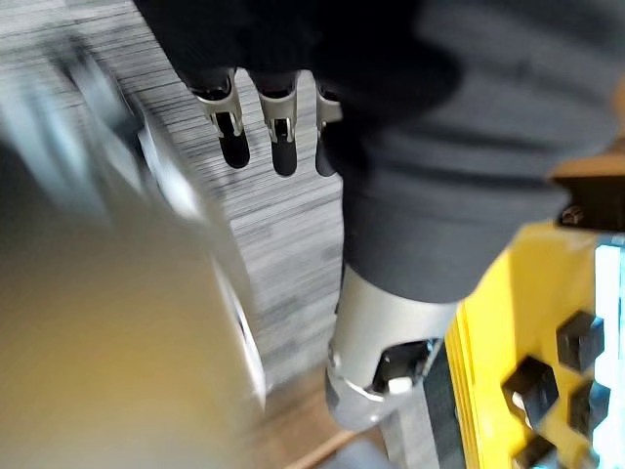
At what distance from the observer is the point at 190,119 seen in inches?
19.32

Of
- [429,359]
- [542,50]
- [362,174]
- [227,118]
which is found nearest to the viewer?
[542,50]

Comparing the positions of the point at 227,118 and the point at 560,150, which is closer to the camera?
the point at 560,150

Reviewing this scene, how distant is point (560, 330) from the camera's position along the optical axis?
0.657m

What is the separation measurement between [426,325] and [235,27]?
0.090m

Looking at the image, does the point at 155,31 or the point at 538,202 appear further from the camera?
the point at 155,31

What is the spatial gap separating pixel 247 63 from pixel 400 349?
0.092 meters

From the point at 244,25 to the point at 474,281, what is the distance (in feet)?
0.272

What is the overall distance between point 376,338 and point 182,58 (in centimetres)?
10.0

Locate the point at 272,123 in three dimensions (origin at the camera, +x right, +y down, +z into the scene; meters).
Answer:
(-0.023, -0.056, 0.139)

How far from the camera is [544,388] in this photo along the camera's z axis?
62.2cm

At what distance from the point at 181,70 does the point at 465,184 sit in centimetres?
9.5

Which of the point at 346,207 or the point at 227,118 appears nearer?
the point at 346,207

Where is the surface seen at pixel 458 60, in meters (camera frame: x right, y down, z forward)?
(0.021, -0.028, 0.045)

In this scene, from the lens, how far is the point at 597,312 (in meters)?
0.701

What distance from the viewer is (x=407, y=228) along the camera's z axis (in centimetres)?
6.4

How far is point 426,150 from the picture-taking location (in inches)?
2.15

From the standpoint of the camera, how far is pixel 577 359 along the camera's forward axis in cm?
66.5

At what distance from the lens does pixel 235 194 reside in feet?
1.832

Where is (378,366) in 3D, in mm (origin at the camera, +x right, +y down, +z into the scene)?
(18, 38, 90)

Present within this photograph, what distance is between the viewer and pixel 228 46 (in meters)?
0.078

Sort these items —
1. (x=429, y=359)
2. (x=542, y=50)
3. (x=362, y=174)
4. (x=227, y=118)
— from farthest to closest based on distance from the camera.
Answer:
(x=227, y=118)
(x=429, y=359)
(x=362, y=174)
(x=542, y=50)
